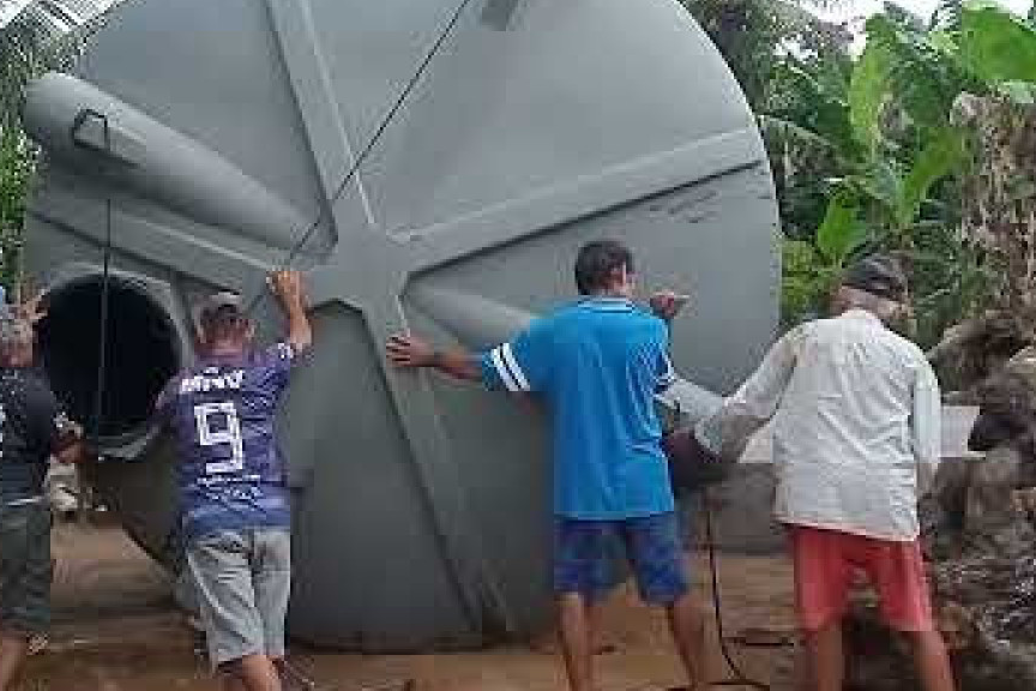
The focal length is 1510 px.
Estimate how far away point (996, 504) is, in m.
4.934
